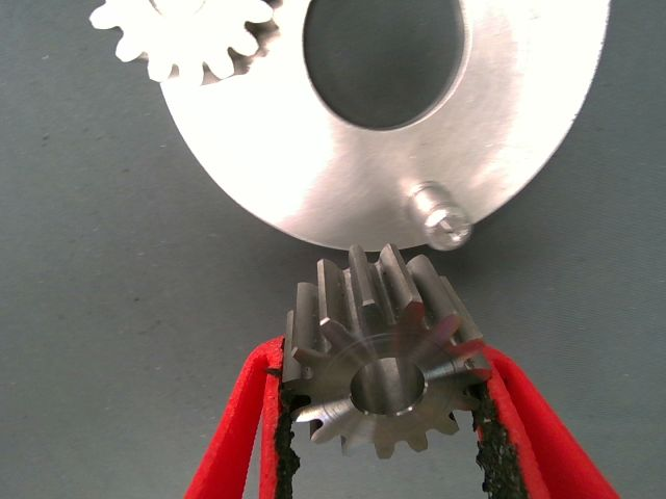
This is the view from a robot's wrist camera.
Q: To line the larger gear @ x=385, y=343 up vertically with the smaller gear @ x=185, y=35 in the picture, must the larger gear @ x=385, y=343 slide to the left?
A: Yes
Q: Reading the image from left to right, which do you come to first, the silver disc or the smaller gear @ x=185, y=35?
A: The smaller gear
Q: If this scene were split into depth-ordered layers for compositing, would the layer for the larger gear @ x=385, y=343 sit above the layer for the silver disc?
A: Yes
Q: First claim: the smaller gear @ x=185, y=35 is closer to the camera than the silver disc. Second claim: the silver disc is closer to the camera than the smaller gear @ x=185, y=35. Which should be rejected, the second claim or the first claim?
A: The second claim
